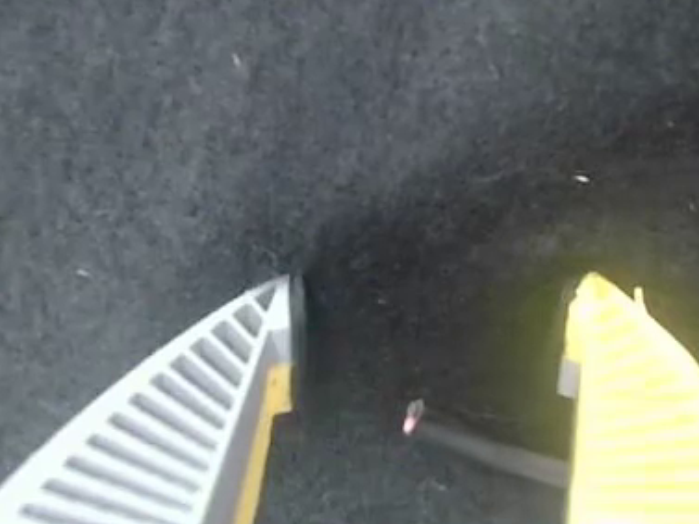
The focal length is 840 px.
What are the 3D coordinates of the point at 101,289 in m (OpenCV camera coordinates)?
(-0.035, 0.004, 0.123)

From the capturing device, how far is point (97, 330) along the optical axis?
125 mm

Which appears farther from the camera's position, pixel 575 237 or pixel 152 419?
pixel 575 237

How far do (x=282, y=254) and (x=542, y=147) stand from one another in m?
0.039

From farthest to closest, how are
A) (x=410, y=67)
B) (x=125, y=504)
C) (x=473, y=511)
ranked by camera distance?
1. (x=473, y=511)
2. (x=410, y=67)
3. (x=125, y=504)

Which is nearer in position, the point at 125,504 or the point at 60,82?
the point at 125,504

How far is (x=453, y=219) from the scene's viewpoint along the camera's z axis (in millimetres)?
116

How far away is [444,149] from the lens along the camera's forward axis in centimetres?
11.3

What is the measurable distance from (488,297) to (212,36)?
0.172 ft

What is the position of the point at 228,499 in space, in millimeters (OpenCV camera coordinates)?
(-12, 24, 88)

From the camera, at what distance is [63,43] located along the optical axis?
113 mm

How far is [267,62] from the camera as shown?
0.111 metres

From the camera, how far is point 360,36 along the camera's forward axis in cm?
11.0

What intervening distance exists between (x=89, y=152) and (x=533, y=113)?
6.1 cm

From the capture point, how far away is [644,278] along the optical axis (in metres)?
0.118

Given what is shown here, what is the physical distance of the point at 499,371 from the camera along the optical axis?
123mm

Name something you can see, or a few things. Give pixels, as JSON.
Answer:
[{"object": "black cord", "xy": [492, 456]}]

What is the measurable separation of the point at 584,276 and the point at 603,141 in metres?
0.019
